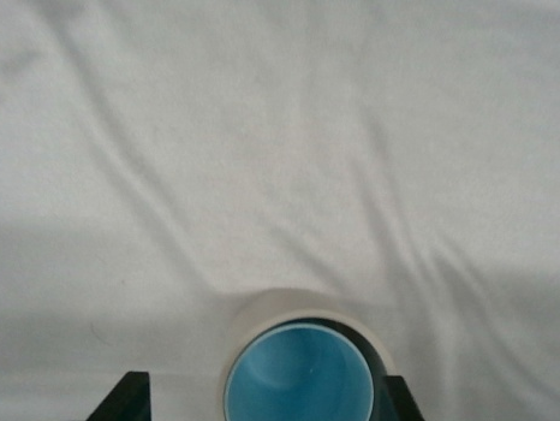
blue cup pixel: <299, 395>
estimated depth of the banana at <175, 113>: not in frame
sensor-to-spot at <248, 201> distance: 0.313 meters
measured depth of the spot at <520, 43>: 0.332 meters
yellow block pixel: not found
